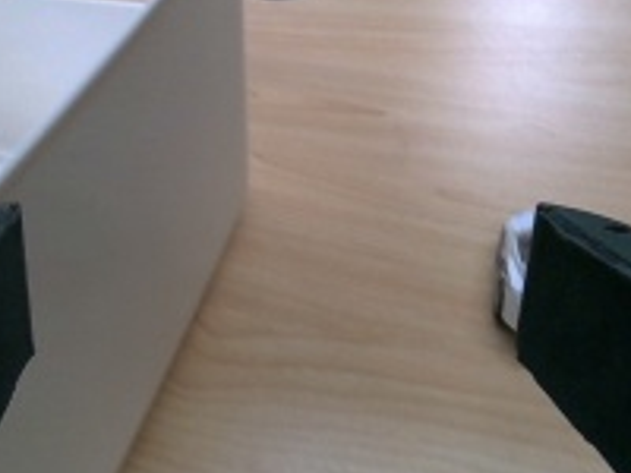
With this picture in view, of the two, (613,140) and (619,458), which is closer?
(619,458)

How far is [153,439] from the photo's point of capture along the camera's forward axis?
244 mm

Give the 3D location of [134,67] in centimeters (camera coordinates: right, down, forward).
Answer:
(-4.6, -4.3, 16.8)

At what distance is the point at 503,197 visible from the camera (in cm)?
33.2

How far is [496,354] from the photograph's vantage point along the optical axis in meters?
0.27

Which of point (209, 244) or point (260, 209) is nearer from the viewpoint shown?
point (209, 244)

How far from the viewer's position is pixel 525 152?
355mm

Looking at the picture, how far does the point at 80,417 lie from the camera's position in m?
0.19

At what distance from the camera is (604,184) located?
340 millimetres

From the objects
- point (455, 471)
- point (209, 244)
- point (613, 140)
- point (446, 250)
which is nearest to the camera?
point (455, 471)

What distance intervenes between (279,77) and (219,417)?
21.7 centimetres

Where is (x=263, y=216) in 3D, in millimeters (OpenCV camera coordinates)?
(-25, -10, 322)

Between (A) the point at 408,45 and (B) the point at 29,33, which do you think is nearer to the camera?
(B) the point at 29,33

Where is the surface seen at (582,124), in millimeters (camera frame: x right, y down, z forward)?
(134, -58, 371)

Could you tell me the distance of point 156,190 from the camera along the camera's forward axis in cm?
20.3

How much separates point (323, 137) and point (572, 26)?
0.18 m

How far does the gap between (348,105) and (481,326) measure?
0.498ft

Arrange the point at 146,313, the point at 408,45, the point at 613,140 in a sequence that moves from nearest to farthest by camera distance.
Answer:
the point at 146,313 → the point at 613,140 → the point at 408,45

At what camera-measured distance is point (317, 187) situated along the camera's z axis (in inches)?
13.17

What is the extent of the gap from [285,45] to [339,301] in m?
0.20

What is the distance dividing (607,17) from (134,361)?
37.1 centimetres

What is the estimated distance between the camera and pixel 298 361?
268 mm

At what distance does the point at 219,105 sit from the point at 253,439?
121mm
